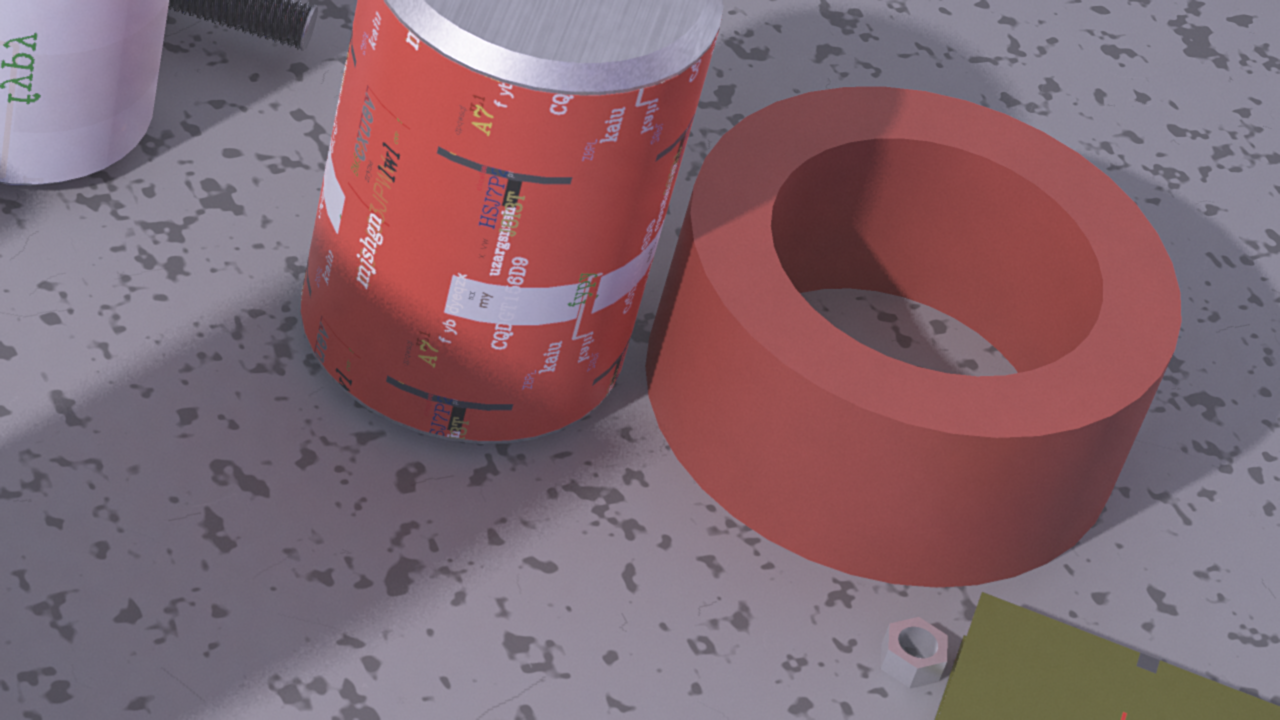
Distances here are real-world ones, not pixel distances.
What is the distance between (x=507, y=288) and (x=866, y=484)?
0.288ft

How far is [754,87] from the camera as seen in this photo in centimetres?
85.8

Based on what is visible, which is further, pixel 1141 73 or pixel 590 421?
pixel 1141 73

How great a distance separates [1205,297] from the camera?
2.746 ft

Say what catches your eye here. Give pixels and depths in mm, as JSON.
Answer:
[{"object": "nut", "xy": [920, 641], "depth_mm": 731}, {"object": "can", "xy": [498, 204], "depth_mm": 695}]

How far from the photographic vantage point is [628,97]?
681 millimetres

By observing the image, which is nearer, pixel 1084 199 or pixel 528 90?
pixel 528 90

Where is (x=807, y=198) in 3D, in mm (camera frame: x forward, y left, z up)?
(780, -38, 37)

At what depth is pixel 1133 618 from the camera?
754mm

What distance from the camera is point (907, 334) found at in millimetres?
805

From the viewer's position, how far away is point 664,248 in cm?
80.8

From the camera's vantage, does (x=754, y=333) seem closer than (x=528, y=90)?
No

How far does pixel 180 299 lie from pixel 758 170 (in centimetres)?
13.2

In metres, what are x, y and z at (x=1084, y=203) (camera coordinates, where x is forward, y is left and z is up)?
(0.776, -0.101, 0.036)

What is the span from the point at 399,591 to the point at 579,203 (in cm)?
9.1

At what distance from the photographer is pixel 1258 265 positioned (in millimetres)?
850

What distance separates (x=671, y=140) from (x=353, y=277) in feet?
0.252

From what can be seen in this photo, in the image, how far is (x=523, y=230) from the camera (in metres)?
0.700
